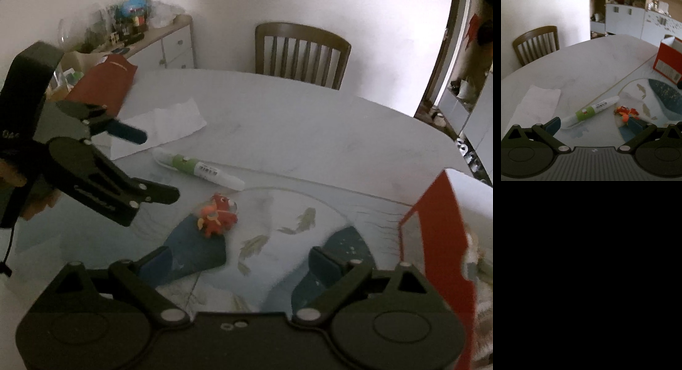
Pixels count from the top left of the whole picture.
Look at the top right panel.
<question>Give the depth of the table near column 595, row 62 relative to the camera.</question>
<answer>34.2 centimetres from the camera.</answer>
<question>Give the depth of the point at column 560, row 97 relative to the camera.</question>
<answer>24.4 centimetres from the camera.</answer>
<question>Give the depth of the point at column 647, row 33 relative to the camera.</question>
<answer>163.1 centimetres from the camera.</answer>
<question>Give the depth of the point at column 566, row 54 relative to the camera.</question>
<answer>38.7 centimetres from the camera.</answer>
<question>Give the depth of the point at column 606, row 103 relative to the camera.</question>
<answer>21.2 centimetres from the camera.</answer>
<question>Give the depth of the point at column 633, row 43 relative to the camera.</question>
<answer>48.2 centimetres from the camera.</answer>
